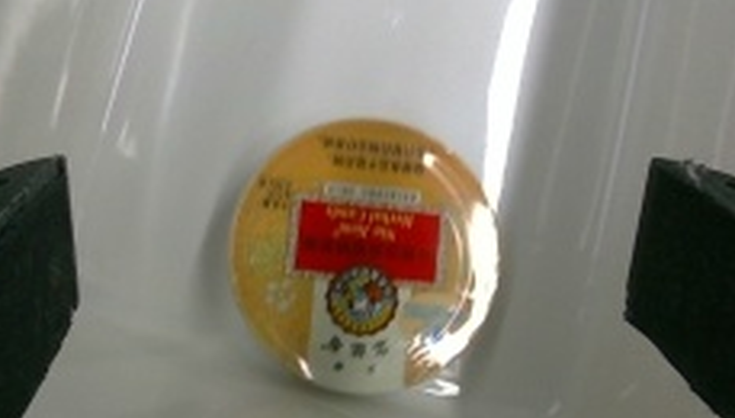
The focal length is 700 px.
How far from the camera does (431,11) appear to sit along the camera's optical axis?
21.8 cm

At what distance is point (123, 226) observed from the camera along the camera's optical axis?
20.3 centimetres

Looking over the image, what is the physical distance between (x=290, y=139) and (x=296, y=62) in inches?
1.23

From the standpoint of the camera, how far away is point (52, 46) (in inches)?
7.93

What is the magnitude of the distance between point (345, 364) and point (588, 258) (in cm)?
8.2

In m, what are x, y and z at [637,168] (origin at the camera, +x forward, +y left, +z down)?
(0.224, -0.082, -0.013)

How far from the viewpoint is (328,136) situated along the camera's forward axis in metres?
0.195

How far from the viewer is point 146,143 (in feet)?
0.670

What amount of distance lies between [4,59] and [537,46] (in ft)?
0.545

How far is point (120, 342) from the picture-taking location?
202 millimetres

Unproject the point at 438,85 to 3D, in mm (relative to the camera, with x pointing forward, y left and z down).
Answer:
(217, -21, -39)

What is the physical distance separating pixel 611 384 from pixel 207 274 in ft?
0.408

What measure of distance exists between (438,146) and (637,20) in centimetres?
8.2

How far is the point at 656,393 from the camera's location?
22.0 centimetres

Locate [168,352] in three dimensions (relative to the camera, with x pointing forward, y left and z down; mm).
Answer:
(204, 59, 42)

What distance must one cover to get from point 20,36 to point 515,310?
0.172m

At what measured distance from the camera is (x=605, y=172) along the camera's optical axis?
0.223 m

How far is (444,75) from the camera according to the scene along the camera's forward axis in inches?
8.57
